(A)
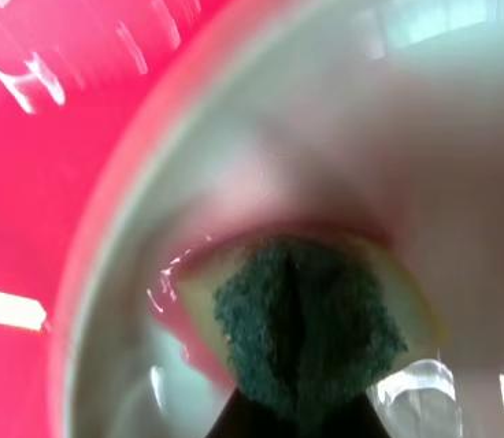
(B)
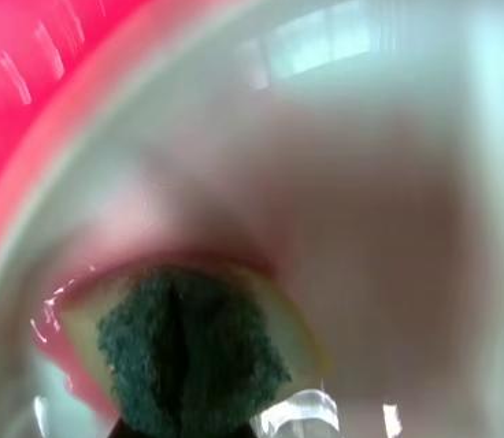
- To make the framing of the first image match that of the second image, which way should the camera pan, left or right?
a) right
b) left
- a) right
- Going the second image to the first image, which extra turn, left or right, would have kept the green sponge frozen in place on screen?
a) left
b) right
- b) right
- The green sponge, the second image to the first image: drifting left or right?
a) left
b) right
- b) right
